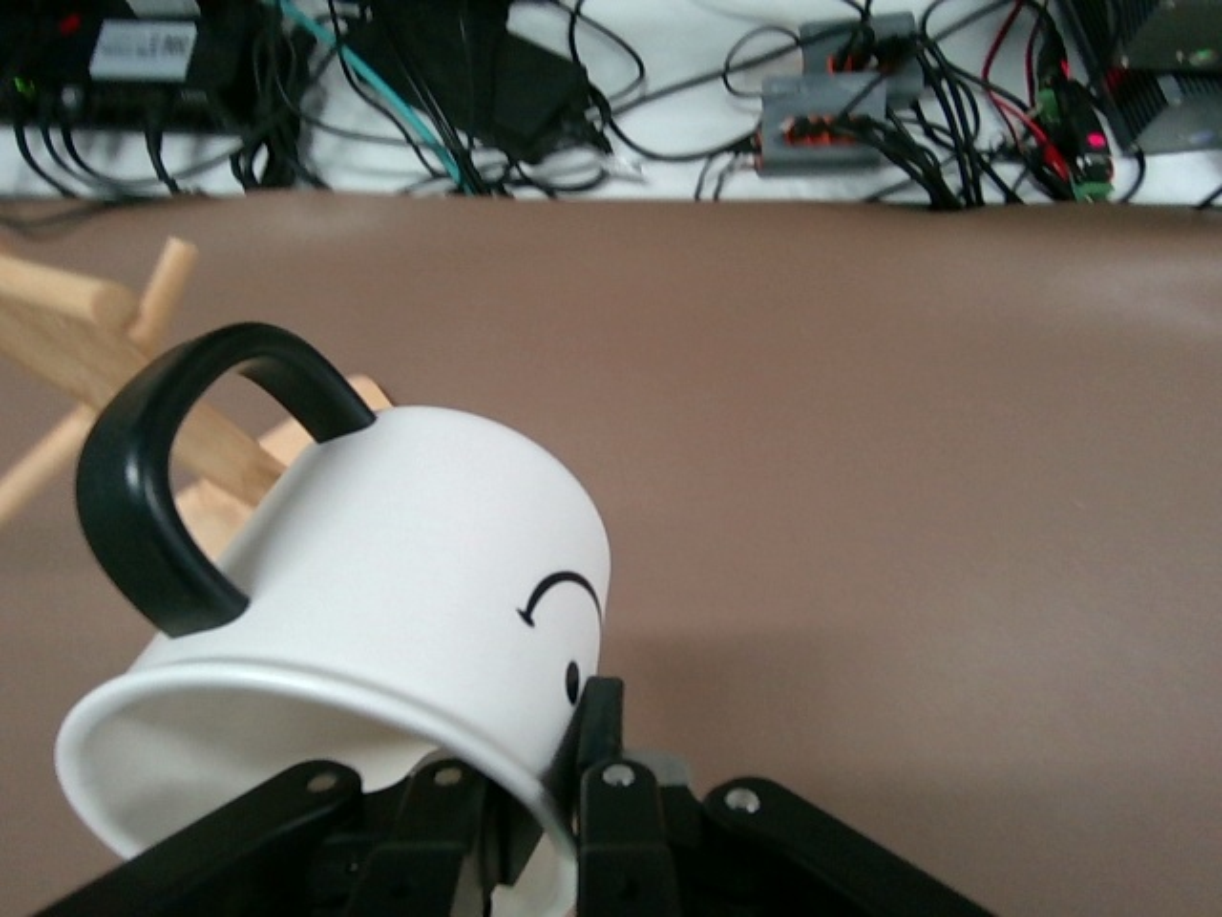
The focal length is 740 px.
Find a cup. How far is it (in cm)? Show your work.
Pixel: (405, 602)
Edge pixels: (123, 590), (597, 642)
Apparent size = √((597 - 123)² + (642 - 590)²) = 477 px
Actual size ≈ 8.9 cm
Depth = focal length × actual size / apparent size = 740 × 8.9 / 477 = 13.8 cm
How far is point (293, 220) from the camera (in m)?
0.555
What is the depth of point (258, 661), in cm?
11.3
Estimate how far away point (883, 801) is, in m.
0.425
